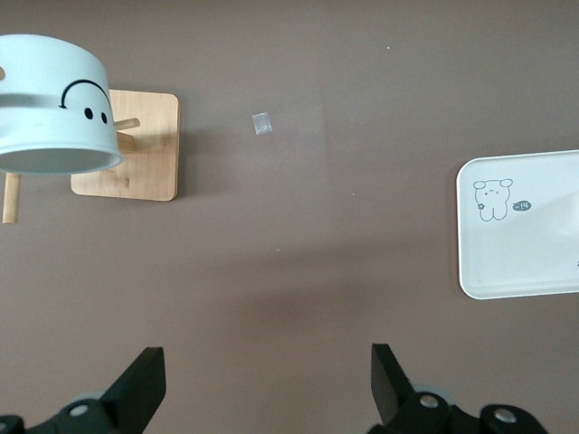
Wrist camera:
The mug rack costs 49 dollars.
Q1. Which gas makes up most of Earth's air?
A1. Nitrogen

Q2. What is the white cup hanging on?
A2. A wooden stand

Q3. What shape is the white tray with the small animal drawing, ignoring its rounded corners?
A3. Rectangle

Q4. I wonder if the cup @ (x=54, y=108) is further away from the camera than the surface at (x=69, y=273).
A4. no

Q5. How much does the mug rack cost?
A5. 49 dollars

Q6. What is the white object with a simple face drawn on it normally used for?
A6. Drinking

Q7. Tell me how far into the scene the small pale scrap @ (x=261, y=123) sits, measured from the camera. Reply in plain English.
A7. The camera is separated from the small pale scrap @ (x=261, y=123) by 20.7 inches.

